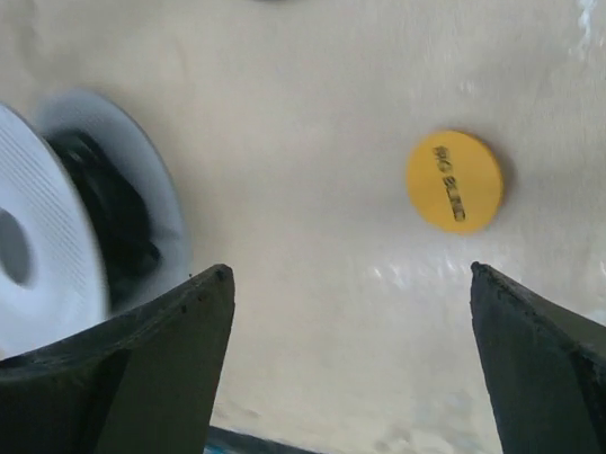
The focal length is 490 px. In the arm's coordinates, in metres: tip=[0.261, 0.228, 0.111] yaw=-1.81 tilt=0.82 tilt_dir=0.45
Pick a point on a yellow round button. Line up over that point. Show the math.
Yellow round button: at (454, 174)
Spot straight below the gripper: (463, 217)
Error right in the picture ≈ -0.006 m
Error up in the picture ≈ 0.019 m
Picture right, in the arm's axes = (cos(yaw), sin(yaw)) = (cos(-1.81), sin(-1.81)) = (-0.237, -0.972)
Picture up, in the arm's axes = (-sin(yaw), cos(yaw)) = (0.972, -0.237)
Move = error right × picture right + error up × picture up = -0.006 × (-0.237, -0.972) + 0.019 × (0.972, -0.237) = (0.020, 0.001) m
New position = tip + move = (0.261, 0.228) + (0.020, 0.001) = (0.281, 0.229) m
Distance to move = √(0.020² + 0.001²) = 0.02002 m
Already lined up (within 0.02 m)? 0.02002 ≥ 0.02, so no
